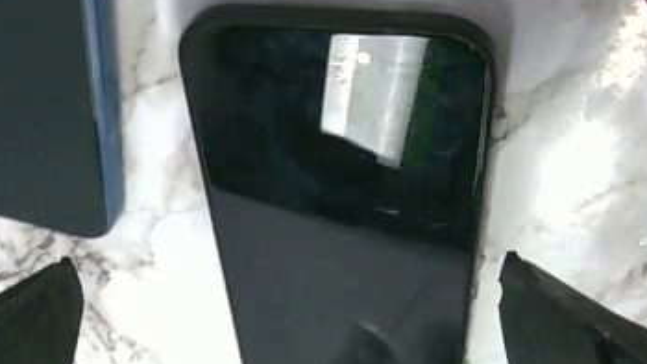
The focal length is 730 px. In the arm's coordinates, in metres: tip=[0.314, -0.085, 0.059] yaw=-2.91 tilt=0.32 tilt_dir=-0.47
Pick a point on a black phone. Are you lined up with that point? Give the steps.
Black phone: at (341, 121)
Going straight down, the gripper lands at: (333, 165)
Gap right in the picture ≈ 0.002 m
Gap up in the picture ≈ 0.013 m
Picture right, in the arm's axes = (cos(yaw), sin(yaw)) = (cos(-2.91), sin(-2.91)) = (-0.973, -0.230)
Picture up, in the arm's axes = (-sin(yaw), cos(yaw)) = (0.230, -0.973)
Move = gap right × picture right + gap up × picture up = 0.002 × (-0.973, -0.230) + 0.013 × (0.230, -0.973) = (0.001, -0.013) m
New position = tip + move = (0.314, -0.085) + (0.001, -0.013) = (0.315, -0.098) m
Length of the move = √(0.001² + (-0.013)²) = 0.013 m
Lined up (within 0.02 m)? 0.013 < 0.02, so yes
